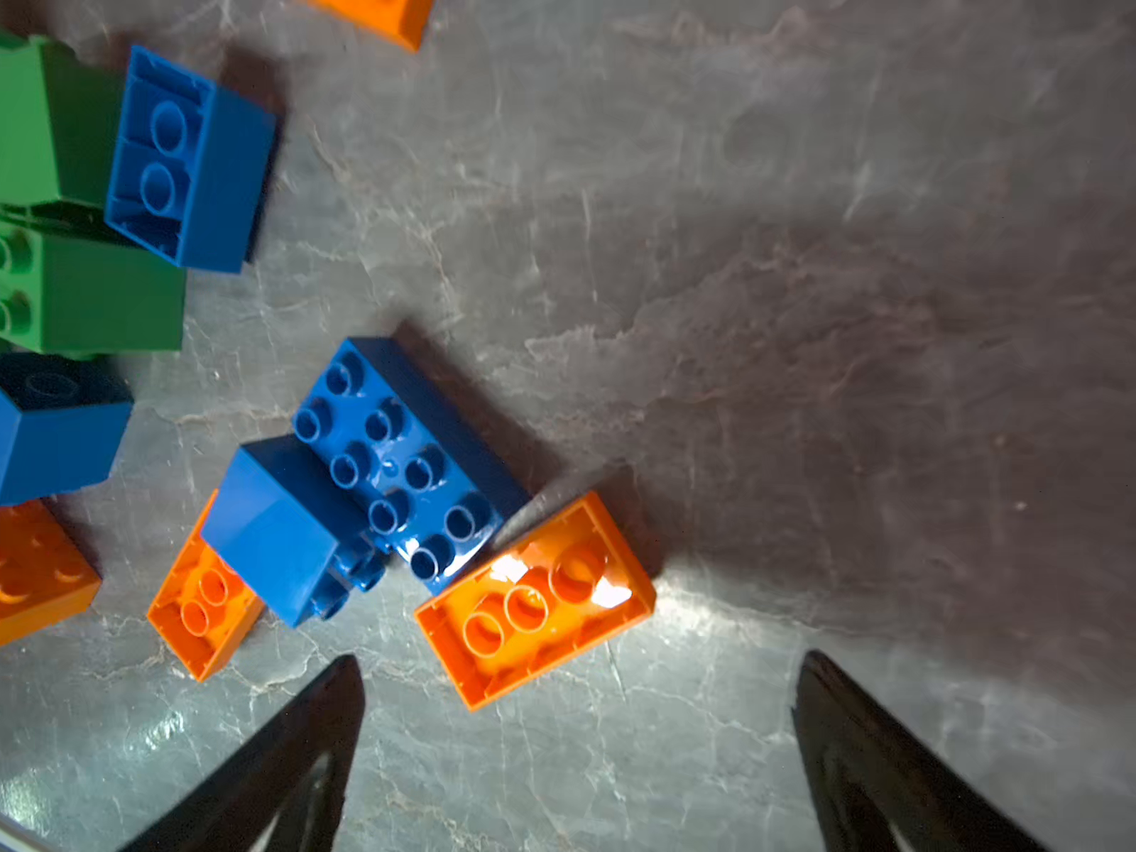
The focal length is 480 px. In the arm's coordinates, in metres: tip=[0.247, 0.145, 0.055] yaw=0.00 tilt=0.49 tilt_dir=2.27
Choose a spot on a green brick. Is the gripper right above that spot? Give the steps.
Green brick: at (47, 104)
Going straight down, the gripper lands at: (607, 607)
Offset right in the picture: about -0.154 m
Offset up in the picture: about 0.126 m
Picture right, in the arm's axes = (cos(yaw), sin(yaw)) = (cos(0.00), sin(0.00)) = (1.000, 0.000)
Picture up, in the arm's axes = (-sin(yaw), cos(yaw)) = (0.000, 1.000)
Move = offset right * picture right + offset up * picture up = -0.154 * (1.000, 0.000) + 0.126 * (0.000, 1.000) = (-0.154, 0.126) m
New position = tip + move = (0.247, 0.145) + (-0.154, 0.126) = (0.093, 0.271) m
Distance to move = sqrt((-0.154)^2 + 0.126^2) = 0.199 m
Lined up (within 0.02 m)? 0.199 >= 0.02, so no
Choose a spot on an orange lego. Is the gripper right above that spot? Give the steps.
Orange lego: at (563, 590)
Going straight down, the gripper lands at: (607, 607)
Offset right in the picture: about -0.011 m
Offset up in the picture: about 0.004 m
Picture right, in the arm's axes = (cos(yaw), sin(yaw)) = (cos(0.00), sin(0.00)) = (1.000, 0.000)
Picture up, in the arm's axes = (-sin(yaw), cos(yaw)) = (0.000, 1.000)
Move = offset right * picture right + offset up * picture up = -0.011 * (1.000, 0.000) + 0.004 * (0.000, 1.000) = (-0.011, 0.004) m
New position = tip + move = (0.247, 0.145) + (-0.011, 0.004) = (0.236, 0.149) m
Distance to move = sqrt((-0.011)^2 + 0.004^2) = 0.012 m
Lined up (within 0.02 m)? 0.012 < 0.02, so yes
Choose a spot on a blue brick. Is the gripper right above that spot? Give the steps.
Blue brick: at (194, 137)
Going straight down, the gripper lands at: (607, 607)
Offset right in the picture: about -0.116 m
Offset up in the picture: about 0.118 m
Picture right, in the arm's axes = (cos(yaw), sin(yaw)) = (cos(0.00), sin(0.00)) = (1.000, 0.000)
Picture up, in the arm's axes = (-sin(yaw), cos(yaw)) = (0.000, 1.000)
Move = offset right * picture right + offset up * picture up = -0.116 * (1.000, 0.000) + 0.118 * (0.000, 1.000) = (-0.116, 0.118) m
New position = tip + move = (0.247, 0.145) + (-0.116, 0.118) = (0.131, 0.263) m
Distance to move = sqrt((-0.116)^2 + 0.118^2) = 0.165 m
Lined up (within 0.02 m)? 0.165 >= 0.02, so no
